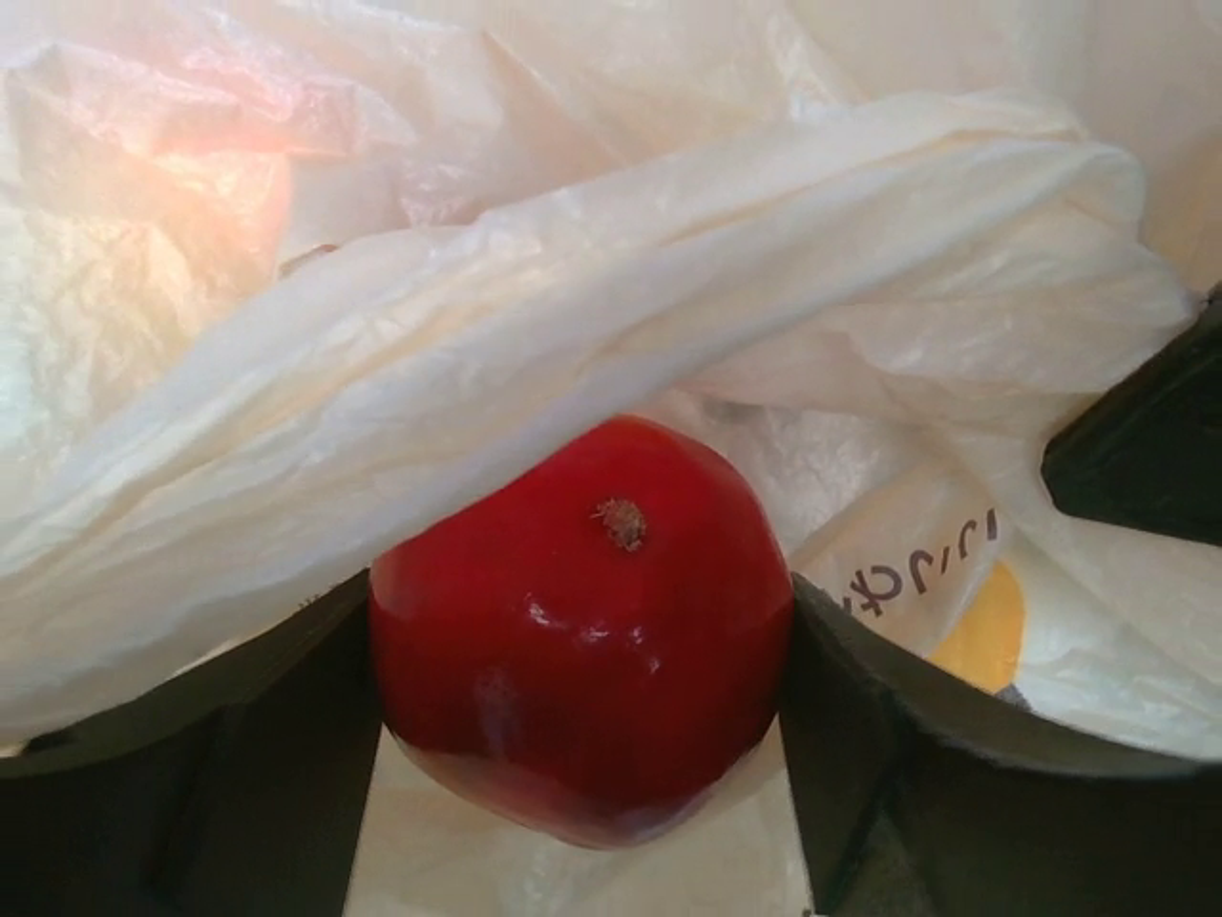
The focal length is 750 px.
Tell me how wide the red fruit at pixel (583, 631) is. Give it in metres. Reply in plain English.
The real-world width of the red fruit at pixel (583, 631) is close to 0.061 m.
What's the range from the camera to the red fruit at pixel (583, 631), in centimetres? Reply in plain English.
The estimated depth of the red fruit at pixel (583, 631) from the camera is 9.2 cm.
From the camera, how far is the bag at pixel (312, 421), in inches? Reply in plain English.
In camera coordinates, the bag at pixel (312, 421) has a depth of 3.5 in.
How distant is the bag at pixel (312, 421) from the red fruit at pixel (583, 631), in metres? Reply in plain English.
In the real scene, the red fruit at pixel (583, 631) and the bag at pixel (312, 421) are separated by 0.042 m, point to point.
